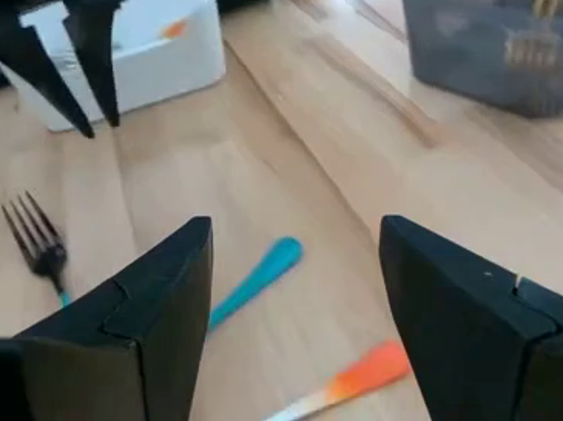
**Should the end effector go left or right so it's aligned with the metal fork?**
Left

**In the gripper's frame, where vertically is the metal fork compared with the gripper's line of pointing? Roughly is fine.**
Down by 5 in

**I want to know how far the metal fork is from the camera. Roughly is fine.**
14 in

